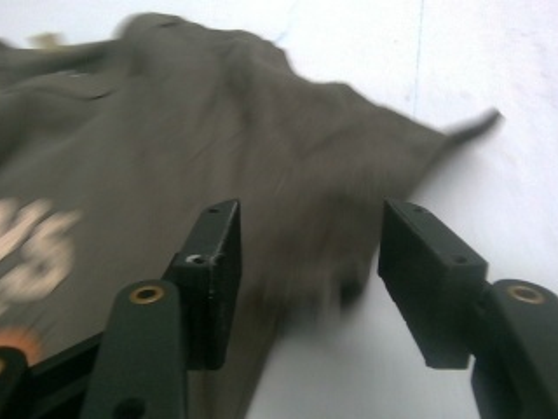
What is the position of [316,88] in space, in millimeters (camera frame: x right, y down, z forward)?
(17, -55, 173)

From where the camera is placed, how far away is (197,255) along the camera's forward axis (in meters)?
0.074

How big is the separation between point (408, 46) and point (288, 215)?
113 mm

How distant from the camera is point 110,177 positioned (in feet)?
0.540

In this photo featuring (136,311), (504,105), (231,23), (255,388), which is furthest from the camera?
(231,23)

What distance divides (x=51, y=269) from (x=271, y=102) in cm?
11.2

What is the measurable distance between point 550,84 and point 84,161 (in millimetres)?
204

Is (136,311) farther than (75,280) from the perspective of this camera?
No

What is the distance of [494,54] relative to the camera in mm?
172

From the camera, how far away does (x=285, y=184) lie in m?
0.144

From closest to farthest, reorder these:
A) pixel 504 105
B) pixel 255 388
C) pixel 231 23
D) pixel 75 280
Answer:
pixel 255 388 < pixel 75 280 < pixel 504 105 < pixel 231 23

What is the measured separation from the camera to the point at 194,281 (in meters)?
0.071

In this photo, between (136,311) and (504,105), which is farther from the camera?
(504,105)

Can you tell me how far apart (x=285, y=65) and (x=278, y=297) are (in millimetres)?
124

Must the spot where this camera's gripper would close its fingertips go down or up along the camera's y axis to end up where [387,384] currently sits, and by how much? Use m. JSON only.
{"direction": "down", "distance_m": 0.045}

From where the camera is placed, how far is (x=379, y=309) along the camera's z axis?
12.2cm

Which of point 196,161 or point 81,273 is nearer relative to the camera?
point 81,273

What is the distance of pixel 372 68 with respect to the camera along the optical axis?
0.179 metres

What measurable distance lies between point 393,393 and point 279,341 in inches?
1.42

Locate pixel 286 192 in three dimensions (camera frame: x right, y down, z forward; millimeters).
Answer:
(3, -6, 140)

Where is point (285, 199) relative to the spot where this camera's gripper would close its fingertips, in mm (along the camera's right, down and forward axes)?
(-6, -10, 26)

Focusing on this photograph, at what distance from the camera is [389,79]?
17.4cm

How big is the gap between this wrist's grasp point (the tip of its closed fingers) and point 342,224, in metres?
0.019

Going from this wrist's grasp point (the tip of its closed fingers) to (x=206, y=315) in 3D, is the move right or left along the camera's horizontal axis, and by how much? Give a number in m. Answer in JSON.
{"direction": "left", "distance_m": 0.022}

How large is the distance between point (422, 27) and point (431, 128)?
69mm

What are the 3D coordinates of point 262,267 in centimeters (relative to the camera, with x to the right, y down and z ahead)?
(-0.5, 1.9, 12.1)

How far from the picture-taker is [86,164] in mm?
170
